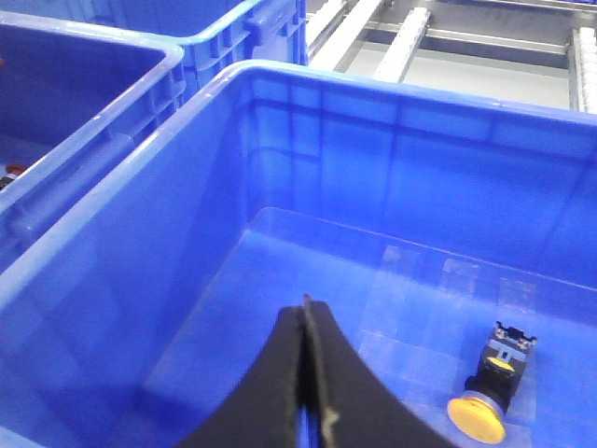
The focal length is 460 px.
<question>How much distance separates the camera from the point at (184, 143)?</question>
<answer>13 in</answer>
<question>How far from the camera would you say the point at (188, 314) is?</question>
<answer>15 in</answer>
<question>Is the point at (568, 399) more than 20 in from where the picture was taken?</question>
<answer>No</answer>
<question>Along the viewing direction, how far away is the point at (465, 383)?</question>
<answer>14 in</answer>
<question>Calculate the distance from the point at (184, 143) to the point at (188, 314).</question>
<answer>6 in</answer>
